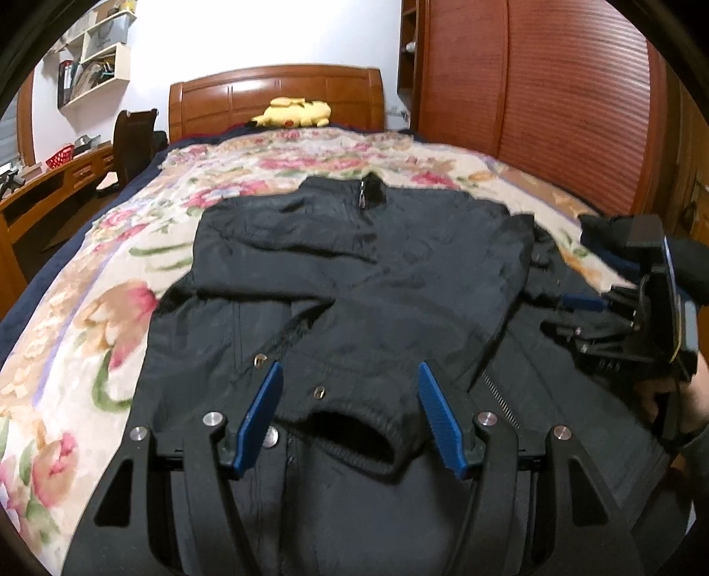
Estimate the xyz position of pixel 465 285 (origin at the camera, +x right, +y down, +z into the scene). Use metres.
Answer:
(0.098, -0.009, 0.223)

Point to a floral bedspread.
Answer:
[111, 310]

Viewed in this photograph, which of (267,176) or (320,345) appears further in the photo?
(267,176)

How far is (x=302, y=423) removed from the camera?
0.481ft

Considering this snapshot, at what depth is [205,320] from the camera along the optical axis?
22.7 centimetres

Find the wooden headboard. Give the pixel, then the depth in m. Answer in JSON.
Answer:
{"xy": [273, 92], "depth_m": 1.334}

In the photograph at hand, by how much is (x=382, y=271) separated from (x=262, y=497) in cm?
23.0

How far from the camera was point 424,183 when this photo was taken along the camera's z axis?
62.9cm

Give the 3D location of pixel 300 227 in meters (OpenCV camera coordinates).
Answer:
(-0.066, -0.085, 0.334)

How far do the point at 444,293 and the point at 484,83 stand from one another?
1271 millimetres

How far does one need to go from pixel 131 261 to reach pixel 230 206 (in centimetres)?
19.0

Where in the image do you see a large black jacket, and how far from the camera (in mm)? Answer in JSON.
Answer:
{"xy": [354, 266], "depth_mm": 291}

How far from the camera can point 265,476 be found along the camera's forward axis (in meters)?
0.122

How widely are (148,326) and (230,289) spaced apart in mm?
105

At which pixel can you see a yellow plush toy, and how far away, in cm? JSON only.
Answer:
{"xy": [292, 113], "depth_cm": 128.6}

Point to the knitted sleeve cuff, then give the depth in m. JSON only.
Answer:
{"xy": [354, 438], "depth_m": 0.139}

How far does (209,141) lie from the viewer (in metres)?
1.214

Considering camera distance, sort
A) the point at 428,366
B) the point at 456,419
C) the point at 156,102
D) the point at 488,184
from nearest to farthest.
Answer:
the point at 456,419
the point at 428,366
the point at 488,184
the point at 156,102

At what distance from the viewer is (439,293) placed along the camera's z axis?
216mm

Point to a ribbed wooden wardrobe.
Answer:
(554, 88)

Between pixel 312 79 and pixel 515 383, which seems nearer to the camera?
pixel 515 383

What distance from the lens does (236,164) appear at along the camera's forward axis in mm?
837

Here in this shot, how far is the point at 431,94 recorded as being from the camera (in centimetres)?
124.6
